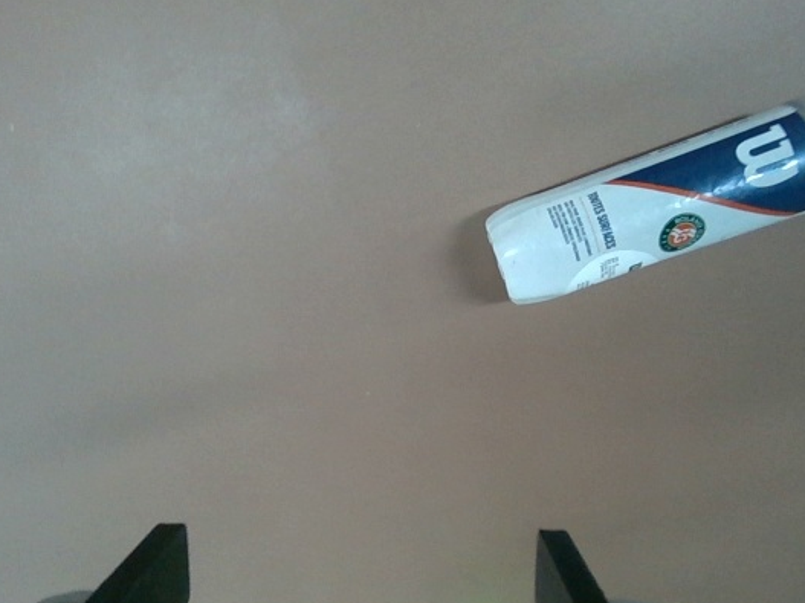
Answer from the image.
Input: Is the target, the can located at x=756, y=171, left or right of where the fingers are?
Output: right
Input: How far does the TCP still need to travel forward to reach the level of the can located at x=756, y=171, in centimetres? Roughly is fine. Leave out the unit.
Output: 22
